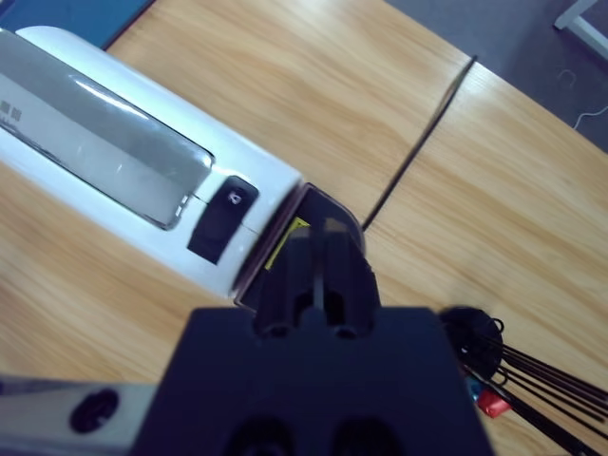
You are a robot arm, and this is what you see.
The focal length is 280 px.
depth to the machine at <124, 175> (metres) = 0.152
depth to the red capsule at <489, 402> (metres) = 0.280
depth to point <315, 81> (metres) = 0.382
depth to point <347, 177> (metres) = 0.381
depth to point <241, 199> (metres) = 0.155
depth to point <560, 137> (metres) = 0.396
